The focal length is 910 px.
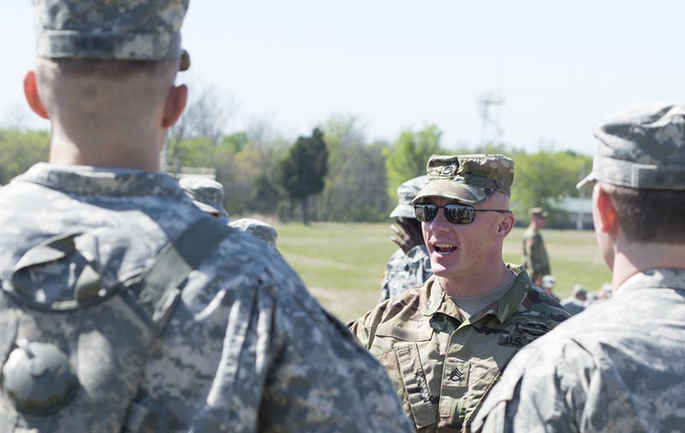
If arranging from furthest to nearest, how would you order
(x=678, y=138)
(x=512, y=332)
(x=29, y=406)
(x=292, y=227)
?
(x=292, y=227), (x=512, y=332), (x=678, y=138), (x=29, y=406)

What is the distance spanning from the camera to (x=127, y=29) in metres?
2.11

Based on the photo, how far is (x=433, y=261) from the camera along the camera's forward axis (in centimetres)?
468

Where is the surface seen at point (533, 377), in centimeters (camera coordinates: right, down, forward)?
(51, 43, 246)

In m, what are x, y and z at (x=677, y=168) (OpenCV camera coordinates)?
(0.91, -0.13, 2.49)

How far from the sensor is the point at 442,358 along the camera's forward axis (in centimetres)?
434

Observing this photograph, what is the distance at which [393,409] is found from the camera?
7.05 feet

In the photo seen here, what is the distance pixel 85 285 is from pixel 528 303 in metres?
2.83

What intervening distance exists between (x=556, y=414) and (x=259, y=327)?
2.88ft

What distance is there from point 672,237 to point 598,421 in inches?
21.3

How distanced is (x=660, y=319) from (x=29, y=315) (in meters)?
1.62

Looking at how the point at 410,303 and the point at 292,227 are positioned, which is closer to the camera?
the point at 410,303

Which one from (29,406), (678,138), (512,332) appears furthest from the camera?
(512,332)

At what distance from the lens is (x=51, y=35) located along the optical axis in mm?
2127

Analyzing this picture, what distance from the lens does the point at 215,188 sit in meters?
6.64

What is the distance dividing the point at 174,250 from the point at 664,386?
1.34 m

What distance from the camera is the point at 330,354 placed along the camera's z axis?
6.85 ft

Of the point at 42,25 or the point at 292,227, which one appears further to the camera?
the point at 292,227

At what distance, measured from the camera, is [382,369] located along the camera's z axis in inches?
86.2

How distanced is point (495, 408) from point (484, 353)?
1.78m

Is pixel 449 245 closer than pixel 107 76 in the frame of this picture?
No

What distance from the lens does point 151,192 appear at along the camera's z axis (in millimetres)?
2166

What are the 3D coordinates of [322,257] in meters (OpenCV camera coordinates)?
(-0.90, 1.85, 41.09)
